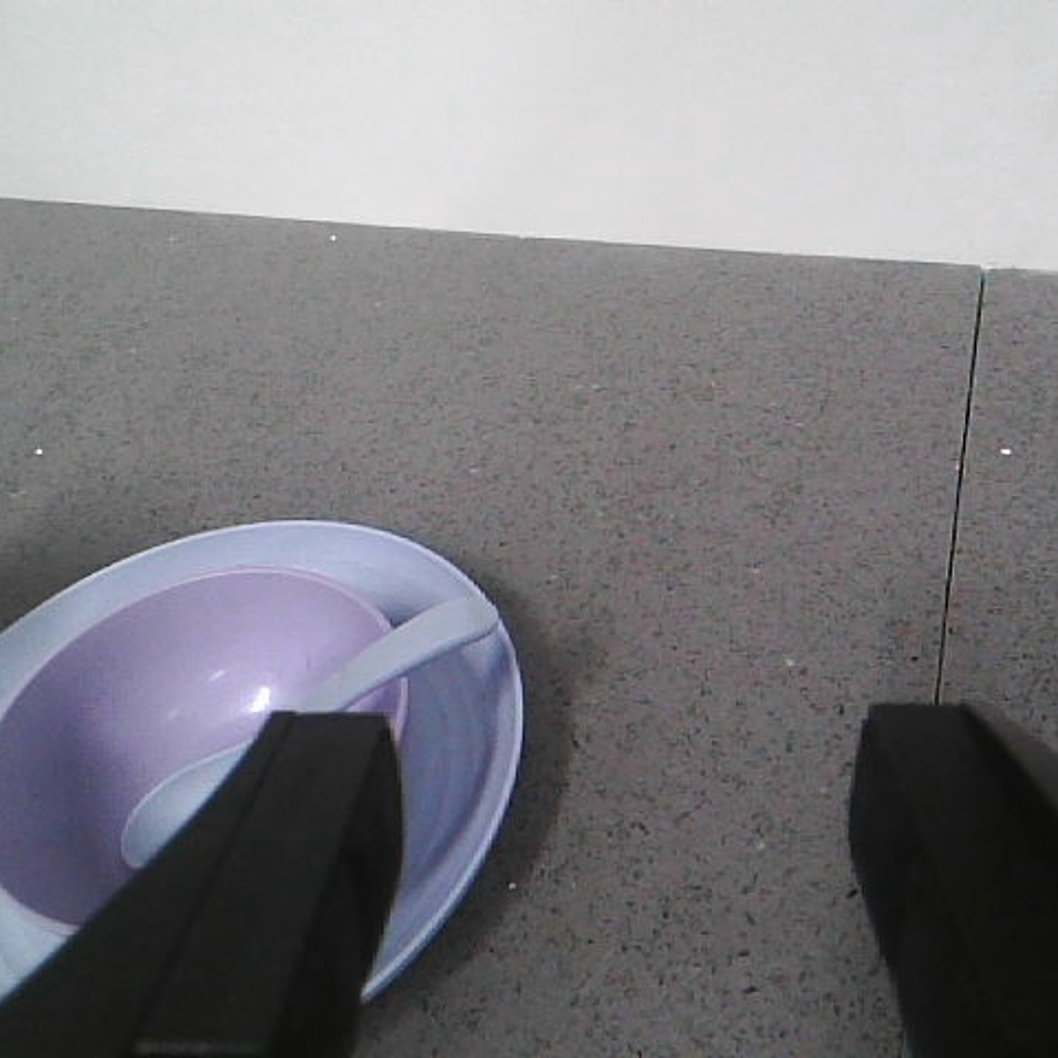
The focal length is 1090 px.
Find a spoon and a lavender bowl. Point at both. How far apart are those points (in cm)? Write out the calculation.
Spoon: pixel (455, 622), depth ≈ 34.6 cm
Lavender bowl: pixel (179, 673), depth ≈ 39.8 cm
Offset across the image ≈ 11.0 cm
Depth offset = 39.8 − 34.6 = 5.2 cm
Straight-line distance = √(offset across the image² + depth offset²) = √(11.0² + 5.2²) = 12.2 cm
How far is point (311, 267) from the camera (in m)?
0.68
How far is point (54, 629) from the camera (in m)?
0.43
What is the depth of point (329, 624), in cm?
39.3
